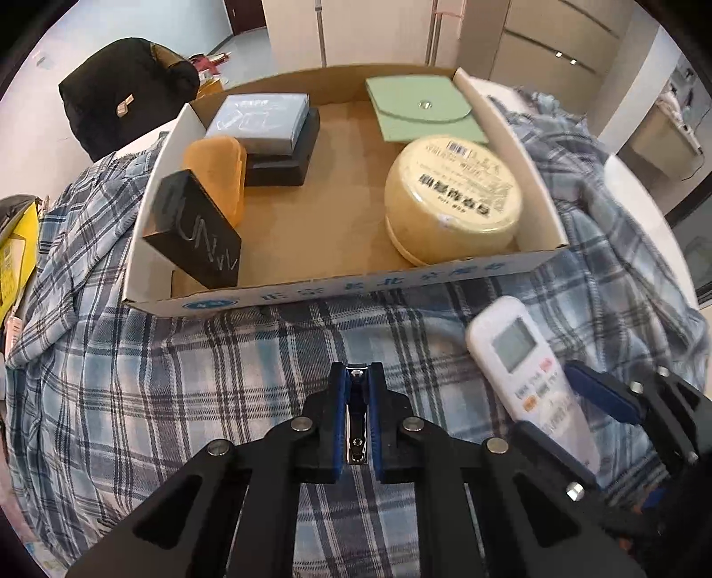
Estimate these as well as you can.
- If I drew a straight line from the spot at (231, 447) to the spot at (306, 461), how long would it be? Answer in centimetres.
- 2.3 centimetres.
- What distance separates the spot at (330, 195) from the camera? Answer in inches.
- 6.6 inches.
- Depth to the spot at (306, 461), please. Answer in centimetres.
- 6.7 centimetres.
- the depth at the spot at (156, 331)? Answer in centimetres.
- 14.2 centimetres.
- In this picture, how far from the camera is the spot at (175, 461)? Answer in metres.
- 0.118 metres.
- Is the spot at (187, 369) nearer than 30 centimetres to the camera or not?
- Yes.
